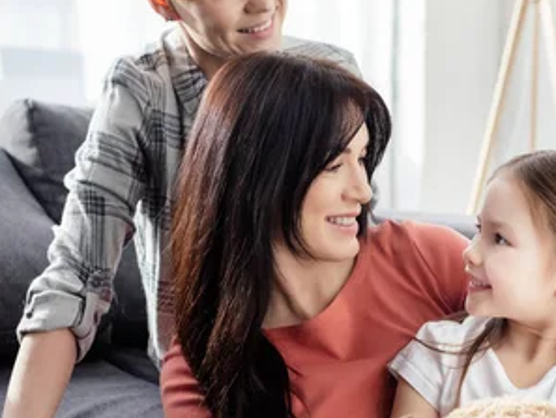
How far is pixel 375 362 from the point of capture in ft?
4.06

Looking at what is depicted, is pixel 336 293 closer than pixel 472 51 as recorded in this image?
Yes

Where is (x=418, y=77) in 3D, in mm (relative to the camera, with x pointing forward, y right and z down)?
(3466, 438, -407)

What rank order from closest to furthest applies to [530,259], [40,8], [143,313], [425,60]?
[530,259] → [143,313] → [40,8] → [425,60]

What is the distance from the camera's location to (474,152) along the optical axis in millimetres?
3663

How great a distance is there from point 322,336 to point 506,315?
0.69ft

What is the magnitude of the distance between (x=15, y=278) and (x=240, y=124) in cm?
67

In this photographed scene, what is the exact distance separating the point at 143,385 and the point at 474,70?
2.23m

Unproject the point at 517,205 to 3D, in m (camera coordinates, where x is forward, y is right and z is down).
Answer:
(1.17, 0.25, 0.00)

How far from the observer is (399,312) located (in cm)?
129

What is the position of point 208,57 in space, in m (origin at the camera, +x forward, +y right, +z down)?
(1.54, -0.09, -0.21)

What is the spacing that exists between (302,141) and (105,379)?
0.68 m

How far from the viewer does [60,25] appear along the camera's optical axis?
9.21 ft

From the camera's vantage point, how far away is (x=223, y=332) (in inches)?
49.0

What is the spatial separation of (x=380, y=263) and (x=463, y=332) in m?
0.15

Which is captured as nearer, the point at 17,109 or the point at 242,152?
the point at 242,152

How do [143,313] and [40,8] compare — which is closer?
[143,313]

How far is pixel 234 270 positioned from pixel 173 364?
0.55ft

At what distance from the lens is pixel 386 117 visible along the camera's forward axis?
52.1 inches

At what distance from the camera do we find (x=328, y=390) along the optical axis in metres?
1.22

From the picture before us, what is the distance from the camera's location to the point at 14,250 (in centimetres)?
179

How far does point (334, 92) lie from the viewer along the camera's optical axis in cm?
124

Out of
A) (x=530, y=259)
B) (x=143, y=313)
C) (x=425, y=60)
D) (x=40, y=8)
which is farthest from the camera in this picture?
(x=425, y=60)
